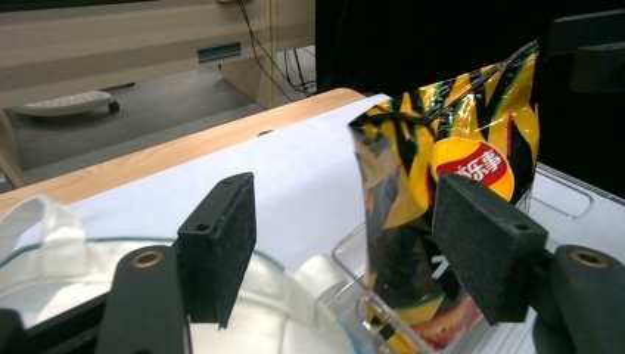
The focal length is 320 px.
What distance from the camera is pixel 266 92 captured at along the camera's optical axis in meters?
1.758

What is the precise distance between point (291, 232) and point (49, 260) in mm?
204

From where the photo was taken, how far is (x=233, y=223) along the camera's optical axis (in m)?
0.082

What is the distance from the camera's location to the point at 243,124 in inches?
21.44

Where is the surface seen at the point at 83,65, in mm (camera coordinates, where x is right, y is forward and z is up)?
(-836, 1159, 406)

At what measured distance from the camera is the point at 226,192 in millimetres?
90

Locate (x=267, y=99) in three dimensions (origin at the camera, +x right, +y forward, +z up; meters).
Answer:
(-0.243, 1.768, 0.425)

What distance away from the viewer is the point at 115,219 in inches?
13.64

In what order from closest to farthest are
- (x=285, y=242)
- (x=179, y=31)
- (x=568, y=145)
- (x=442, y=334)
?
1. (x=442, y=334)
2. (x=285, y=242)
3. (x=568, y=145)
4. (x=179, y=31)

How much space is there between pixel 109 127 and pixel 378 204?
5.775ft

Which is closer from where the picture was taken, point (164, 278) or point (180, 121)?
point (164, 278)

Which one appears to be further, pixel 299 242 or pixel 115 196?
pixel 115 196

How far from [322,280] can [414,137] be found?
101 millimetres

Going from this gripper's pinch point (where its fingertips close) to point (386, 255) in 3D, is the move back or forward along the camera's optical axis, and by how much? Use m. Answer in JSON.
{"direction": "forward", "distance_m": 0.083}

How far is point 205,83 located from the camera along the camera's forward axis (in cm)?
204.0

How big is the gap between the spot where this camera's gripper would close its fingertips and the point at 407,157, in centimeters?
7.9

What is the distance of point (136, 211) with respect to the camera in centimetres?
35.7

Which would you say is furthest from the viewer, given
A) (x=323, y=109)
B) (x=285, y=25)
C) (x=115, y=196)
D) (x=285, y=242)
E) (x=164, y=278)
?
(x=285, y=25)

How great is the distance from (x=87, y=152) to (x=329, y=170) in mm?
1434

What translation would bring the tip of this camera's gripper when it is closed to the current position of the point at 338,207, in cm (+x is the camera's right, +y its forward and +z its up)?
(2.1, 26.5, -3.0)

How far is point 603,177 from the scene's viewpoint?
0.960m

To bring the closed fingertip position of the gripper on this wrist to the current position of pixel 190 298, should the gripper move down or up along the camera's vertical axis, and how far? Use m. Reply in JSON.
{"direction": "down", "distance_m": 0.022}

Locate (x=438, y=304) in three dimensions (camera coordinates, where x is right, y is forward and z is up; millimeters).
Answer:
(77, 193, -78)

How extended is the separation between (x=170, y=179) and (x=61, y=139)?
1490 millimetres

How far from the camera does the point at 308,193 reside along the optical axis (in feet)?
1.290

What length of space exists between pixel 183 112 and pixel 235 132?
1366mm

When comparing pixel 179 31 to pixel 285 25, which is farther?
pixel 285 25
